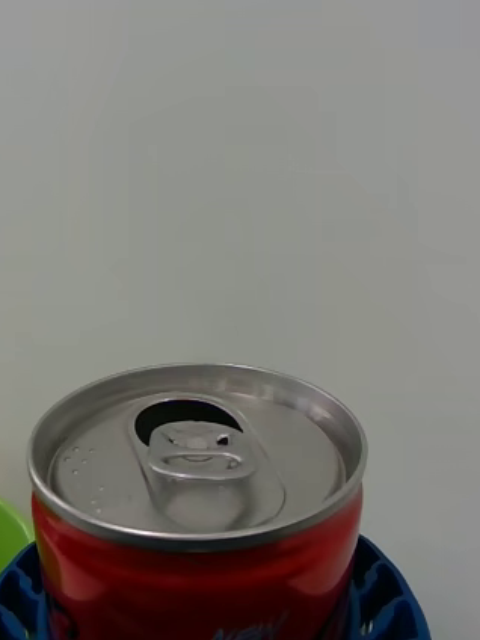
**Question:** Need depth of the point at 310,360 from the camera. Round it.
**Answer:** about 30 centimeters

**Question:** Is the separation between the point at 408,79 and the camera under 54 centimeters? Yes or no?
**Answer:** yes

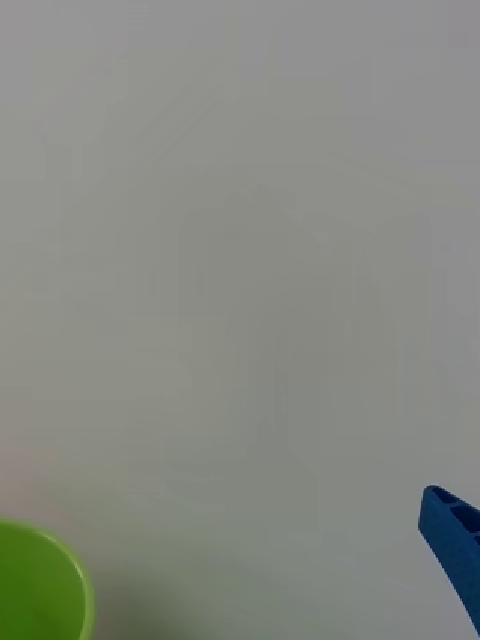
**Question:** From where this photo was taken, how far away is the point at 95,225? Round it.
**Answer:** about 35 centimeters

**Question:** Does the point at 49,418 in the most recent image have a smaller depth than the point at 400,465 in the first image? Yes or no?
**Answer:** no

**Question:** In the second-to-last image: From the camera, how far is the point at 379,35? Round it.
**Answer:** about 27 centimeters

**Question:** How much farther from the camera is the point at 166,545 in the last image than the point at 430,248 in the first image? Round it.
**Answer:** 10 centimeters

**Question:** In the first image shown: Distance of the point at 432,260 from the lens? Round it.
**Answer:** about 28 centimeters

